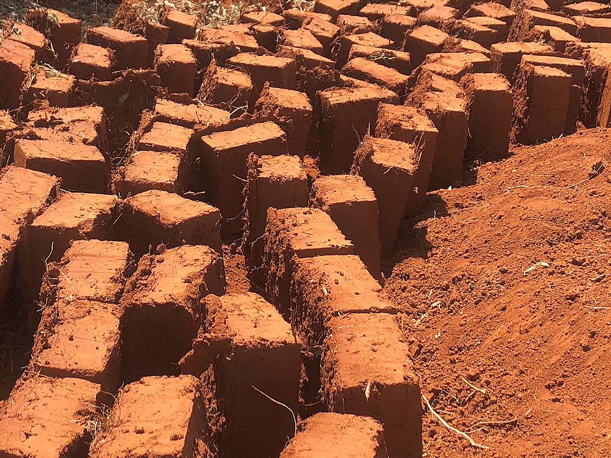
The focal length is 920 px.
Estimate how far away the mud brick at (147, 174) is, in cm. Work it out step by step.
Edges: (113, 181), (181, 174)
True size ≈ 29.3 cm
Size in the image = √((181 - 113)² + (181 - 174)²) = 68 px
Depth = focal length × true size / size in the image = 920 × 29.3 / 68 = 396.4 cm
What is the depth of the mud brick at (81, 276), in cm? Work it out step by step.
Edges: (44, 276), (127, 276)
True size ≈ 29.6 cm
Size in the image = 127 - 44 = 83 px
Depth = focal length × true size / size in the image = 920 × 29.6 / 83 = 328.1 cm
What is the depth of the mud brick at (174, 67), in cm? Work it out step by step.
Edges: (176, 43), (176, 94)
True size ≈ 28.9 cm
Size in the image = 94 - 43 = 51 px
Depth = focal length × true size / size in the image = 920 × 28.9 / 51 = 521.3 cm
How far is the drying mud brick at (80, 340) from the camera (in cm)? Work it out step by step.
Edges: (33, 346), (120, 346)
True size ≈ 27.7 cm
Size in the image = 120 - 33 = 87 px
Depth = focal length × true size / size in the image = 920 × 27.7 / 87 = 292.9 cm
